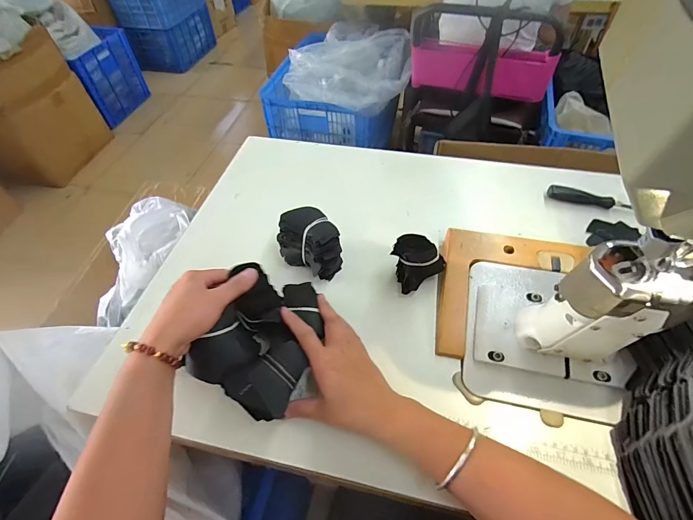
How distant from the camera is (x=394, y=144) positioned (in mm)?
1968

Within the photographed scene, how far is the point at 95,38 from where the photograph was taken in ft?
6.902

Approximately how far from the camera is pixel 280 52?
1.740 meters

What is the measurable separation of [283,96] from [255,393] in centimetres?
120.9

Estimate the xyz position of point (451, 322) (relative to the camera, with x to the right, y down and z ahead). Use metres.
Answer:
(0.134, 0.079, 0.459)

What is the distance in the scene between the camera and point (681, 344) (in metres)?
0.352

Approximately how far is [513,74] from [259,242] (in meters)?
0.939

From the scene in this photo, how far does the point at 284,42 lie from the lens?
1.716 metres

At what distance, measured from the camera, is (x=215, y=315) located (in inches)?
15.07

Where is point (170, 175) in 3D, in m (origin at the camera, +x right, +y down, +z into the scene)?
(-0.988, -0.471, 2.029)

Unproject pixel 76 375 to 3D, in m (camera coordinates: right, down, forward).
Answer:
(-0.355, 0.152, 0.476)

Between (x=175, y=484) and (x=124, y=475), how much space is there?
0.161 meters

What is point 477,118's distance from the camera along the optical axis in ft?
3.677

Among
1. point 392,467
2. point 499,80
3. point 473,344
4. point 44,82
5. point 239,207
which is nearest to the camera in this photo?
point 392,467

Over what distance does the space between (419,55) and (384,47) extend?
1.117 feet

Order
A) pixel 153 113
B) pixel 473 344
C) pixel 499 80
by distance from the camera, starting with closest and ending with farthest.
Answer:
1. pixel 473 344
2. pixel 499 80
3. pixel 153 113

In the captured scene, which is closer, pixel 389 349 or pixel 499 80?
pixel 389 349

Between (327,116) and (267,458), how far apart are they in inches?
44.03

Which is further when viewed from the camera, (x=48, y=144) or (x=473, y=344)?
(x=48, y=144)

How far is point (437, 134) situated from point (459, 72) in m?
0.215

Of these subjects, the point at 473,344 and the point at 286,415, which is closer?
the point at 286,415

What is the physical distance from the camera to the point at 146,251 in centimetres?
64.7

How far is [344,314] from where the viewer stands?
47.1 cm
